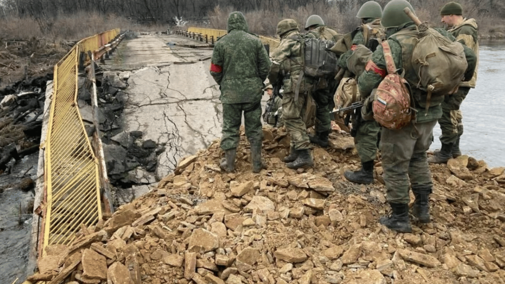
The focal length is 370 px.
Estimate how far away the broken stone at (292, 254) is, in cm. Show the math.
Edge pixels: (274, 255), (307, 255)
True size ~ 24.1 cm
Size in pixels = 307 - 274 = 33 px
Distance = focal length * true size / size in pixels = 370 * 24.1 / 33 = 270.2 cm
